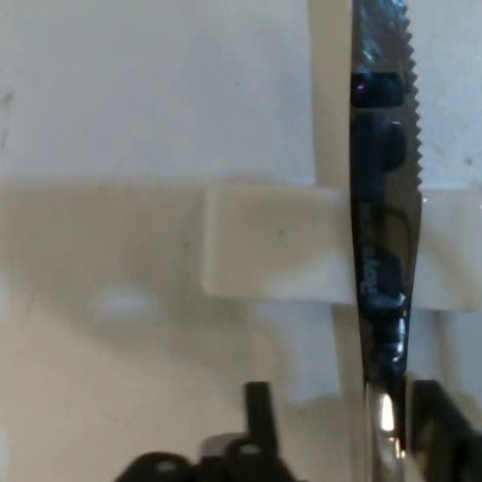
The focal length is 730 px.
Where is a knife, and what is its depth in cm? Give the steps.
Position in the image: (386, 197)
Edges: (356, 269), (414, 268)
Apparent span = √((414 - 356)² + (269 - 268)²) = 58 px
Real span ≈ 1.5 cm
Distance = focal length · real span / apparent span = 730 · 1.5 / 58 = 18.9 cm
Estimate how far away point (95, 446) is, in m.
0.225
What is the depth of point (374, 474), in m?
0.213
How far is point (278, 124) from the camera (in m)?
0.206
